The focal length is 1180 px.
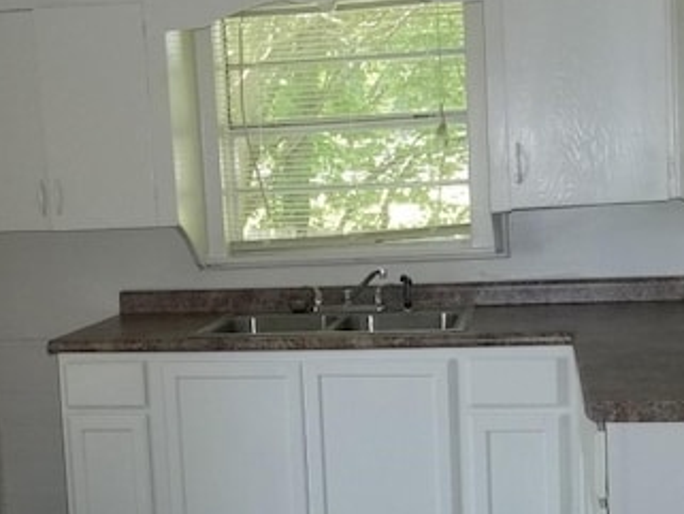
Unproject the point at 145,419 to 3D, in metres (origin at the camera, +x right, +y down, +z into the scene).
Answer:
(-0.58, 0.48, 3.49)

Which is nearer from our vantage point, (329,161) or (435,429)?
(435,429)

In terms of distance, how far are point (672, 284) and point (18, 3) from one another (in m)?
2.24

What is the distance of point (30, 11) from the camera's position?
12.2ft

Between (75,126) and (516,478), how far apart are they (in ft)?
5.71

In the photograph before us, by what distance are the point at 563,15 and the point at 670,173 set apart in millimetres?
545

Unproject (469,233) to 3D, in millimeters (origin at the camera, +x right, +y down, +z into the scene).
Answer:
(409, -74, 3808)

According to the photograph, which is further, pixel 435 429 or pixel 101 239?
pixel 101 239

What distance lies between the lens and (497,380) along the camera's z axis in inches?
129

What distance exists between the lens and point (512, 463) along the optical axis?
327cm

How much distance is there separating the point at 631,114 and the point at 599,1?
0.33 m

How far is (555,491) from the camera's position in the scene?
325cm

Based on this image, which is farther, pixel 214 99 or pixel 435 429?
pixel 214 99

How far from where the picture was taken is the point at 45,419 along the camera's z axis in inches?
166

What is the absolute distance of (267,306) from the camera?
13.0ft

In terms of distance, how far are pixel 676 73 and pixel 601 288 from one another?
75cm

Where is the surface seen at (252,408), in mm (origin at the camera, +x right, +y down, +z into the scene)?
(-261, 441, 3424)

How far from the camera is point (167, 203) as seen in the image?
146 inches

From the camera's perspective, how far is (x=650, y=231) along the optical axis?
148 inches

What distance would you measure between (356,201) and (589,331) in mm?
1019

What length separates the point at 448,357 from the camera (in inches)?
129
